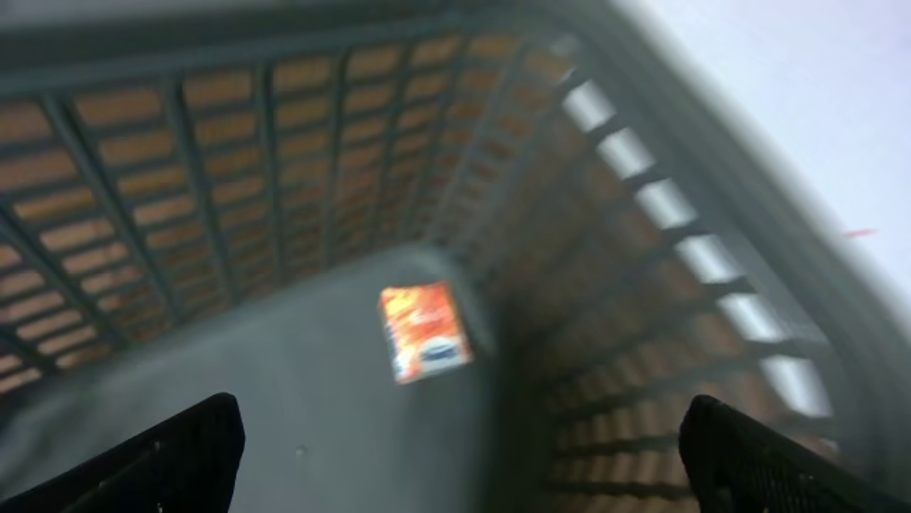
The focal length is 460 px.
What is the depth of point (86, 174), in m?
0.191
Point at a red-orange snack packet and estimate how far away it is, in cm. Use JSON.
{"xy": [424, 334], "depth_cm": 36.3}
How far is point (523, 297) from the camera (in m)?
0.365
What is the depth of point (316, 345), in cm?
35.8
